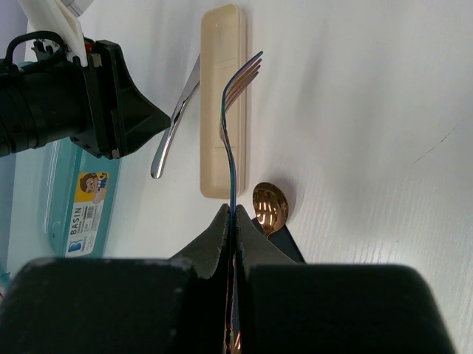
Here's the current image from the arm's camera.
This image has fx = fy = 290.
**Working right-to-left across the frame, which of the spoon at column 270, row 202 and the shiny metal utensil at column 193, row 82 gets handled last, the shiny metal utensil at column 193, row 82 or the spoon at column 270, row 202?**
the shiny metal utensil

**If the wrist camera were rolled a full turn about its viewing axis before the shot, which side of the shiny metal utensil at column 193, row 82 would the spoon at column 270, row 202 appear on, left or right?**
right

